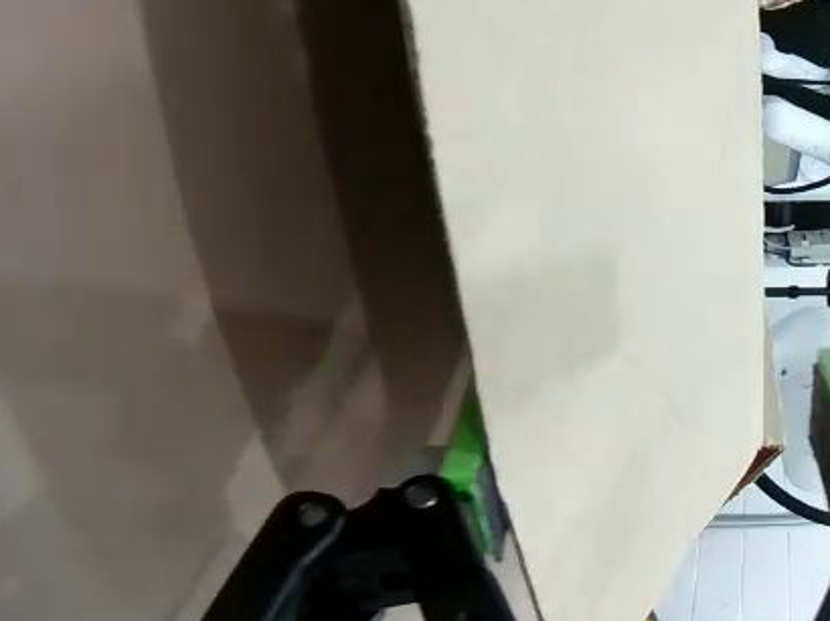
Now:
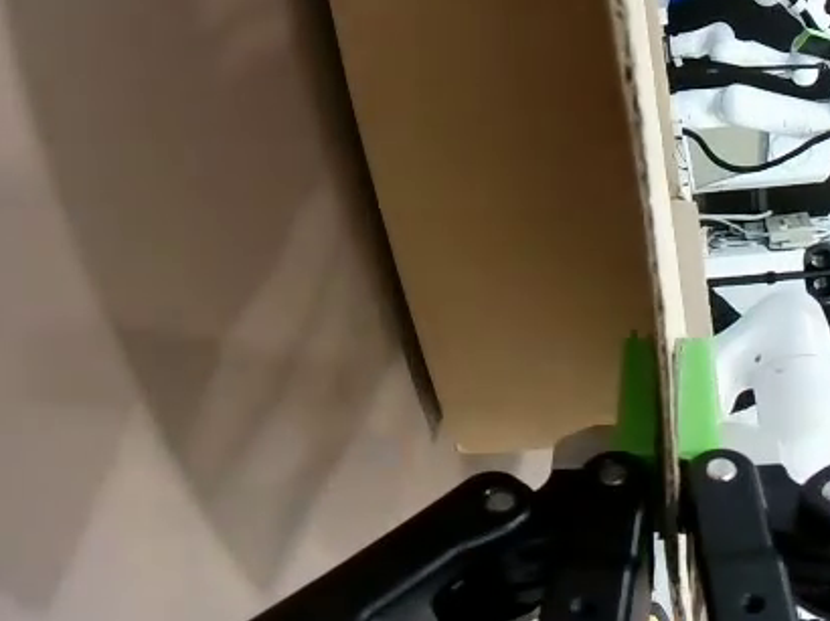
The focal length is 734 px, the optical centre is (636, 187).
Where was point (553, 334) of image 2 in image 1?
hidden
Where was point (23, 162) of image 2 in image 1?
[119, 106]
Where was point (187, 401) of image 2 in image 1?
[267, 379]
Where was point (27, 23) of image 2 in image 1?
out of view
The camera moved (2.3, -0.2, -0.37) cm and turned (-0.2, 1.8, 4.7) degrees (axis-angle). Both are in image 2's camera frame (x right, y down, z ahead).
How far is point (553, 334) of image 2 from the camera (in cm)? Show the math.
In image 1: hidden, so can't triangulate
Estimated depth: about 21.9 cm
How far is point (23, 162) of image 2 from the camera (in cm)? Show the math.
In image 1: (119, 106)
Lens distortion: too large to triangulate
Estimated depth: about 9.9 cm
